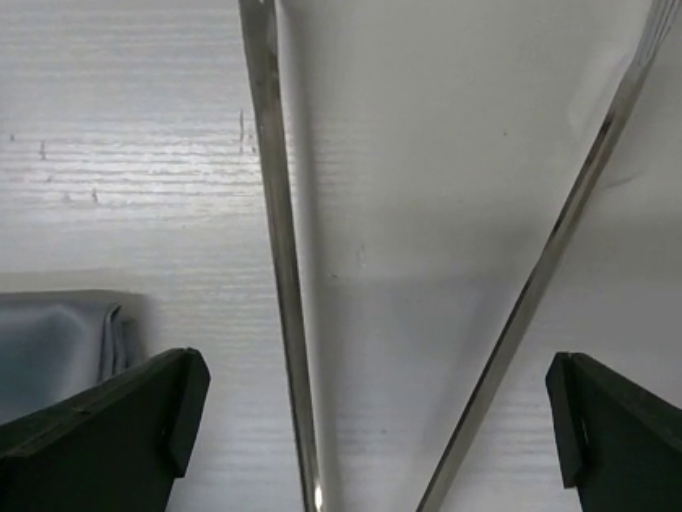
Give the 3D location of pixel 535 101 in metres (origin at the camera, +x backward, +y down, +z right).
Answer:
(-0.194, -0.048, 0.060)

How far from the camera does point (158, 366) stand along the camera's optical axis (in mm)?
136

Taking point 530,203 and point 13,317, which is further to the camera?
point 13,317

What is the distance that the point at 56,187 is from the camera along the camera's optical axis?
226mm

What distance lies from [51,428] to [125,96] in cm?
14.3

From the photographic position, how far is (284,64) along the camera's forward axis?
0.21 metres

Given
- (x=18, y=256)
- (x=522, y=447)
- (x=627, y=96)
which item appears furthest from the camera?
(x=18, y=256)

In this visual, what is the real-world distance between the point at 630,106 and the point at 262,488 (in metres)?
0.18

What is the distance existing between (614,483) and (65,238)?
0.634 ft

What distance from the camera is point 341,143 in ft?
0.68

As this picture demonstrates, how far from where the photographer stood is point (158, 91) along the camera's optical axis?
215 millimetres

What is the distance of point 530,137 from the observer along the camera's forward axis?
196 mm

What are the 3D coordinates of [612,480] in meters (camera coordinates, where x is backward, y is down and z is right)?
(-0.108, 0.040, 0.048)

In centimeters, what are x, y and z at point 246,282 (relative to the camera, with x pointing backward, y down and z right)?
(-22.0, 0.9, -3.2)

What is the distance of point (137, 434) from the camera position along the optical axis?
12.3 centimetres

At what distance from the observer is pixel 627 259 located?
0.644ft

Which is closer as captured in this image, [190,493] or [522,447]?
[522,447]

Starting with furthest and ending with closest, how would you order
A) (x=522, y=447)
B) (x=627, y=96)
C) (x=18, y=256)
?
(x=18, y=256)
(x=522, y=447)
(x=627, y=96)

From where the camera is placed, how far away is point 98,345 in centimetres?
21.6

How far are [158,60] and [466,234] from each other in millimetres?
114

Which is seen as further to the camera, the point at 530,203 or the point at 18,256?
the point at 18,256

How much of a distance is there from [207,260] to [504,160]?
0.341ft

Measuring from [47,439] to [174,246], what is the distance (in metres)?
0.13
